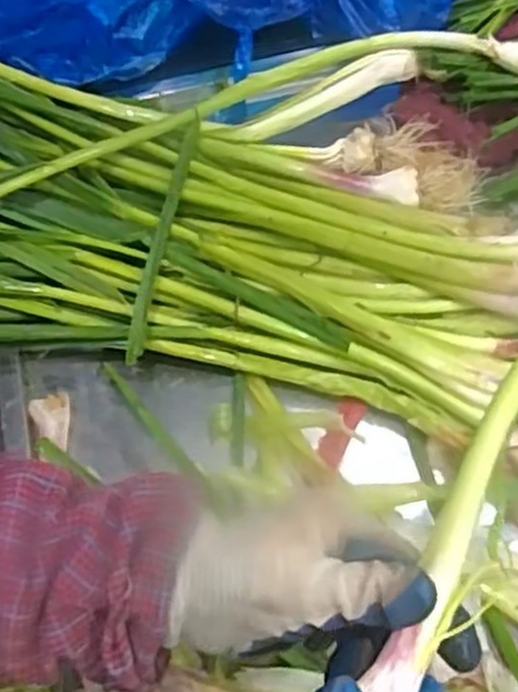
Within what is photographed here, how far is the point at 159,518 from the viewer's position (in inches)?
14.20

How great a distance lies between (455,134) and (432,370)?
0.24 meters

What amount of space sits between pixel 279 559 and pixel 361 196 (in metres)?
0.39

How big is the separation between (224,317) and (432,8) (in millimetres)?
352

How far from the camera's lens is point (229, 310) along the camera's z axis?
0.61 m

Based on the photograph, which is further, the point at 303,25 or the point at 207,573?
the point at 303,25

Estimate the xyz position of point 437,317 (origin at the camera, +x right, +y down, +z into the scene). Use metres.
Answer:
(0.138, -0.024, 0.597)

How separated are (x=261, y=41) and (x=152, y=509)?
561mm

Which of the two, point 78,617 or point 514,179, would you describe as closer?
point 78,617

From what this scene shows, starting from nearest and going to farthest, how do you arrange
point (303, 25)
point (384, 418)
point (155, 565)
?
1. point (155, 565)
2. point (384, 418)
3. point (303, 25)

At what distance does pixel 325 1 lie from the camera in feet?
2.43

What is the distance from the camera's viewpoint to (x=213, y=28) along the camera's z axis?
2.366 feet

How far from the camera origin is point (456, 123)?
0.67m

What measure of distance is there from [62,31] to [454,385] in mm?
439

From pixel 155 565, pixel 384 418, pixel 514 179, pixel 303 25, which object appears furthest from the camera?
pixel 303 25

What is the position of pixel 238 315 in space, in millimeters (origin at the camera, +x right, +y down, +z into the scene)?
(-16, -26, 608)

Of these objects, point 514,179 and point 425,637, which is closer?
point 425,637

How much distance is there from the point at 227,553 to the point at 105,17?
0.48 meters

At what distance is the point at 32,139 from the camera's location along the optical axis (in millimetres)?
670

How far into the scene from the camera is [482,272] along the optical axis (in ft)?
1.85

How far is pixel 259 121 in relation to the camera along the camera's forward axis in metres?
0.67

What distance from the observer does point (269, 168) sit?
0.68 metres

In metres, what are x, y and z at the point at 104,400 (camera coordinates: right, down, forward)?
(-0.123, 0.041, 0.629)
